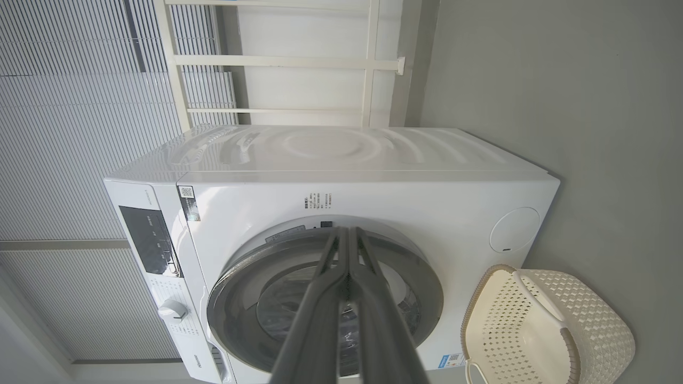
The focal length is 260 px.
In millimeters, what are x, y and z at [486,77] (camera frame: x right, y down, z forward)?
(391, -299, 666)

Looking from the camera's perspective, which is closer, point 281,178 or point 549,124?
point 281,178

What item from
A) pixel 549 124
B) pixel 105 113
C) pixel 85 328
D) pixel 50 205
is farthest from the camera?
pixel 85 328

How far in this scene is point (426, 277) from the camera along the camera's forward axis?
445 mm

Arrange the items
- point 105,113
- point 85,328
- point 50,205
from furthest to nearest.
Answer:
1. point 85,328
2. point 50,205
3. point 105,113

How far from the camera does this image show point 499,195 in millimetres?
444

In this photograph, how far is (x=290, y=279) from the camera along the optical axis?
0.479 meters

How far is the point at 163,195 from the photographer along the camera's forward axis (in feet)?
1.344

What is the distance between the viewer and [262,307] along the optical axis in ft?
1.662

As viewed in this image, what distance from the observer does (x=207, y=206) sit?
419 millimetres

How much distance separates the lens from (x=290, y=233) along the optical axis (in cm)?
42.6

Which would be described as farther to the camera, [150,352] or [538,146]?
[150,352]

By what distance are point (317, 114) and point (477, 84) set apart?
2.191 ft

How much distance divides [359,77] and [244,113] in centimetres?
53.6

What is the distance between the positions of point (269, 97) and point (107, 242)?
130.0cm

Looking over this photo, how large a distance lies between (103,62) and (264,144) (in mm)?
1077

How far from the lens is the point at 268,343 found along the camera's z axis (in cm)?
55.6

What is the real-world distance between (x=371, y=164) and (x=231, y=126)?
0.461 metres

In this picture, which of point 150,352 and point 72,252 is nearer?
point 72,252

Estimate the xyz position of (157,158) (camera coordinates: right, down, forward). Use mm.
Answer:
(-344, -64, 492)

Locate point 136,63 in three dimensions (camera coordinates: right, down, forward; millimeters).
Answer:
(-868, -556, 1090)

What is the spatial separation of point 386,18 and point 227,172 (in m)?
0.995

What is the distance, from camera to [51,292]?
5.226ft
